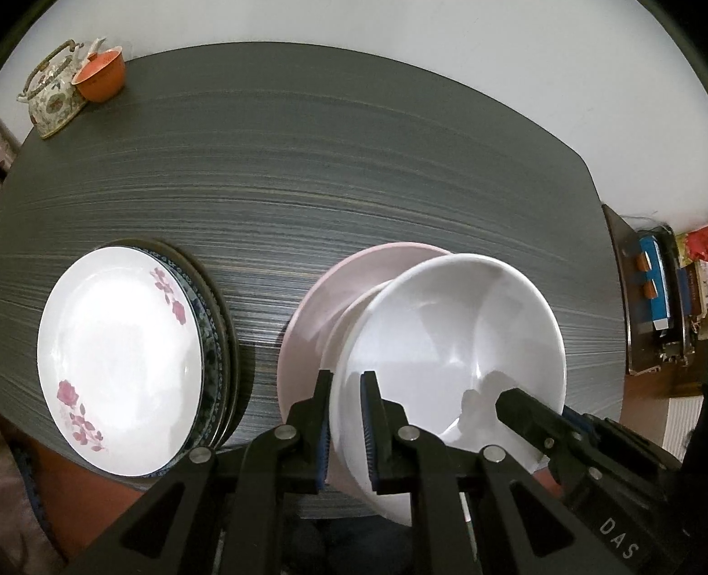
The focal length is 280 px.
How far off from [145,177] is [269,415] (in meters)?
0.246

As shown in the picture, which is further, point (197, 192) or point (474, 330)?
point (197, 192)

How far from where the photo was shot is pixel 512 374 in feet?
0.457

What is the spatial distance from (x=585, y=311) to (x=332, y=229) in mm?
367

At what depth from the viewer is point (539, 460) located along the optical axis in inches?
3.99

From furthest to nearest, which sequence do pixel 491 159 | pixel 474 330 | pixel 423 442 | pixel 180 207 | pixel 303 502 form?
pixel 491 159, pixel 180 207, pixel 303 502, pixel 474 330, pixel 423 442

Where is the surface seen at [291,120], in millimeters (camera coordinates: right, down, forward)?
(-63, -174, 248)

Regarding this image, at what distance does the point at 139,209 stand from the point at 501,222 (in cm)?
37.3

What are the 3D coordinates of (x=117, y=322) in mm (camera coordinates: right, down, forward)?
(-181, 24, 156)

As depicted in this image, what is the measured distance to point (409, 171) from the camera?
0.869 ft

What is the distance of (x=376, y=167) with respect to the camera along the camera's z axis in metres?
0.256

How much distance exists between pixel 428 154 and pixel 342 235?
0.148m

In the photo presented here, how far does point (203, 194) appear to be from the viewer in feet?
0.688

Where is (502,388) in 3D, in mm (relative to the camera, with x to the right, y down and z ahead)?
(90, 60, 143)

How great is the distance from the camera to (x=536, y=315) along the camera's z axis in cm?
12.1

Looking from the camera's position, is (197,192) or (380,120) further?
(380,120)

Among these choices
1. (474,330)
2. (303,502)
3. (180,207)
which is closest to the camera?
(474,330)

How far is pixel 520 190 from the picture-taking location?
309mm

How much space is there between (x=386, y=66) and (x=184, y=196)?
1.080ft

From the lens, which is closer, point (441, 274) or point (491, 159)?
point (441, 274)

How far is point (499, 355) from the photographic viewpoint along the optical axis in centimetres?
14.6

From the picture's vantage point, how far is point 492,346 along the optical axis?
14.8cm

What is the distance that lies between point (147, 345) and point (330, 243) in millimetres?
165
